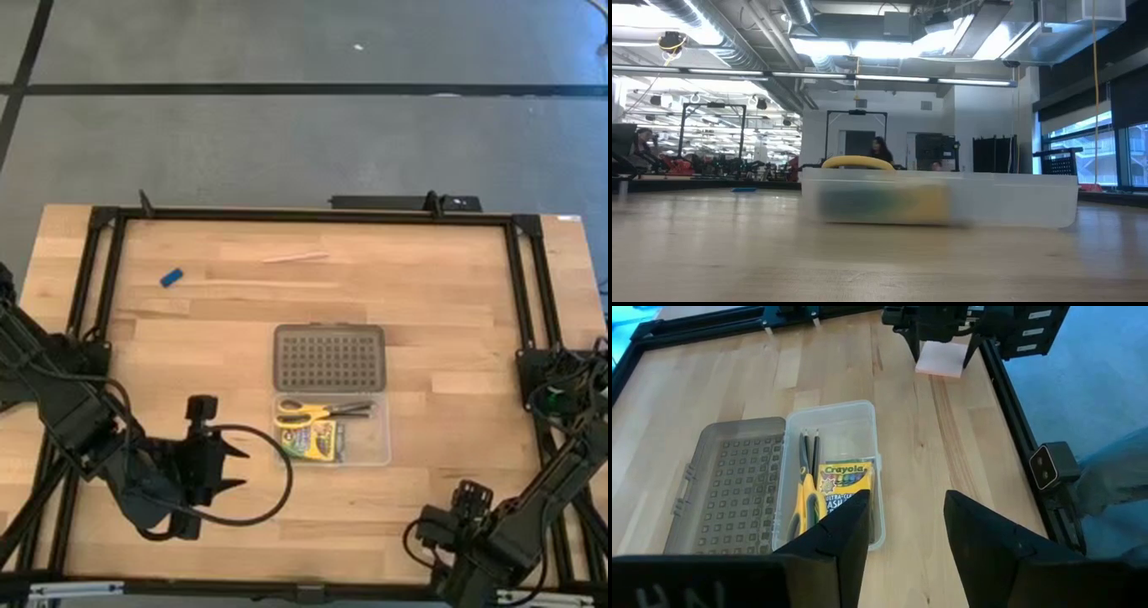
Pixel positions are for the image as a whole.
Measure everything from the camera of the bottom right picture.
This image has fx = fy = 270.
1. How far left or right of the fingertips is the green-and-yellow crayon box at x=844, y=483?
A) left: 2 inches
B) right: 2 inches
A
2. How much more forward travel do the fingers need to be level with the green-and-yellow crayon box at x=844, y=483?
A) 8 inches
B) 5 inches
A
